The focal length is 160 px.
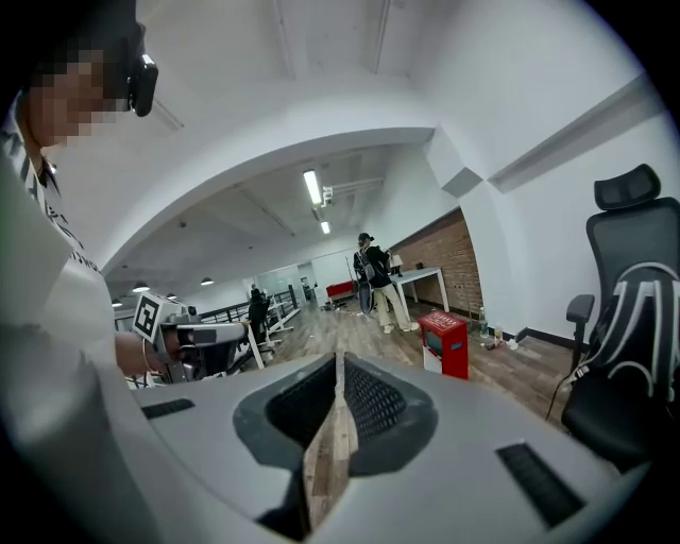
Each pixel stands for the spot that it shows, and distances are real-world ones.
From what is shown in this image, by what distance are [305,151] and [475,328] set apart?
2.584 metres

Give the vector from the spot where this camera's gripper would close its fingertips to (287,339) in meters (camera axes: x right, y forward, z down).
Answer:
(-1.070, 3.105, 1.351)

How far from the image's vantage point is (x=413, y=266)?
3230 millimetres

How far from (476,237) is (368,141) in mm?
1390

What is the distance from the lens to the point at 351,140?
3.925ft

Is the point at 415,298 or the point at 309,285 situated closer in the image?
the point at 415,298

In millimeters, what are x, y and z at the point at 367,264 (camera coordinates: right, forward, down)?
(424, 2321, -139)

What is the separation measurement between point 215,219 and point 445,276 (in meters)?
5.231

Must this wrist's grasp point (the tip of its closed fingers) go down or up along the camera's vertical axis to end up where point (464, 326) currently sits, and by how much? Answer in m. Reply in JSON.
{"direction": "down", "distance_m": 0.276}

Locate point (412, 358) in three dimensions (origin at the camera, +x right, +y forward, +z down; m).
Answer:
(0.770, 1.463, 0.877)

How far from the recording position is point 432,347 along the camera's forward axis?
1.049 meters

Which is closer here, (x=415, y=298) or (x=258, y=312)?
(x=258, y=312)

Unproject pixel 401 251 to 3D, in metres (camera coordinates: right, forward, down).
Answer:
(1.501, 3.669, -0.532)

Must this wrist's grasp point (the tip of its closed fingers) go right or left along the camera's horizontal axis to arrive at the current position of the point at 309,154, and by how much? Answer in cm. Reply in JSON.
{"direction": "left", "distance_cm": 25.0}

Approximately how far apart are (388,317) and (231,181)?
256.3cm

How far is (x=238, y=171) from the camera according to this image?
45.83 inches

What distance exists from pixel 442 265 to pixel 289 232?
4874mm

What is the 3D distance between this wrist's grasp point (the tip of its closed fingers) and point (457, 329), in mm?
1065

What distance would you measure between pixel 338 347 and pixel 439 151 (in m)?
2.708

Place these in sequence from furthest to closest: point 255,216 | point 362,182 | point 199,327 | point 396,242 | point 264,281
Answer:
point 264,281 → point 255,216 → point 396,242 → point 362,182 → point 199,327

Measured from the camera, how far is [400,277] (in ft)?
8.461

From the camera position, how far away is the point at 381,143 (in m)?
1.292

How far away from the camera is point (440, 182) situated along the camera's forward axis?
4.452 ft

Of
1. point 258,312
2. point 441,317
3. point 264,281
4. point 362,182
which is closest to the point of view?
point 441,317

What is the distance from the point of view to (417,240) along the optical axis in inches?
111.88

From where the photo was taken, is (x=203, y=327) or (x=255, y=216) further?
(x=255, y=216)

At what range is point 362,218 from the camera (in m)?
5.719
